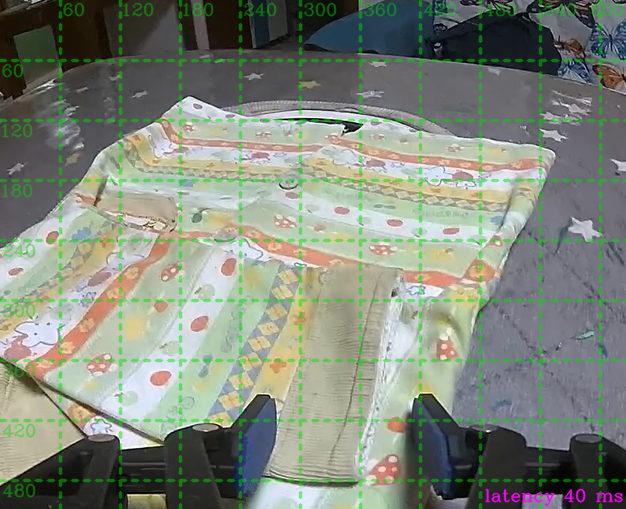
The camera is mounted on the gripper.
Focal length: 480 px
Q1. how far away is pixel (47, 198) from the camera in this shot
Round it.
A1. I'd say 14 inches.

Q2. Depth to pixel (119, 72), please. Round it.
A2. Depth: 26 inches.

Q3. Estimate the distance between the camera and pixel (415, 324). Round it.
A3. Roughly 7 inches from the viewpoint.

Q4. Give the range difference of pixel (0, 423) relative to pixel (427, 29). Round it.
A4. Depth difference is -55 inches.

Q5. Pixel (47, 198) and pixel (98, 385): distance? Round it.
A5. Estimated: 9 inches.

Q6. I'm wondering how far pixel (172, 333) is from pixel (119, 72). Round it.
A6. About 24 inches.

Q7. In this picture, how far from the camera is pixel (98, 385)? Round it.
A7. About 7 inches.

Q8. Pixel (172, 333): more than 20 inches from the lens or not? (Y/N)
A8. N

